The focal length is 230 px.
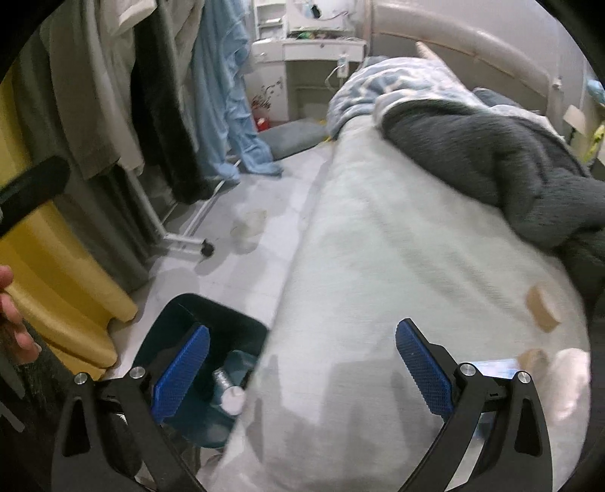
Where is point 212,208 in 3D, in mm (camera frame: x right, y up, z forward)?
(-396, 204, 961)

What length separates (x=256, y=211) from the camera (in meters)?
0.935

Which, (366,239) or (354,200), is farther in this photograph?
(354,200)

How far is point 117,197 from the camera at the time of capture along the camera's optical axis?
0.593 metres

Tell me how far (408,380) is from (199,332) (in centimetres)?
13.9

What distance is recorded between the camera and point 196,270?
75.9cm

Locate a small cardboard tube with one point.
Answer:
(533,360)

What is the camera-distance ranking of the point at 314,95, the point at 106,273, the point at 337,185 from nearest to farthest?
the point at 337,185, the point at 106,273, the point at 314,95

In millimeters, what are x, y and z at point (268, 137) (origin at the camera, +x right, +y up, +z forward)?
(-193, 675, 1209)

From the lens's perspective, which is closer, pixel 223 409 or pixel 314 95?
pixel 223 409

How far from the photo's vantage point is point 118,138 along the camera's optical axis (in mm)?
318

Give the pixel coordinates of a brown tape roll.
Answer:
(543, 307)

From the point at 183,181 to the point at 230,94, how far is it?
608 millimetres

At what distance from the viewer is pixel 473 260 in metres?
0.196

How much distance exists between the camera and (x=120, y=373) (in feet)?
1.678

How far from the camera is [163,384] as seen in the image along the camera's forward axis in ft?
0.199

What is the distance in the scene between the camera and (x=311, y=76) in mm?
1280

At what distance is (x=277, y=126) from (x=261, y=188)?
0.585 meters

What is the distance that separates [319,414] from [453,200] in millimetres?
297
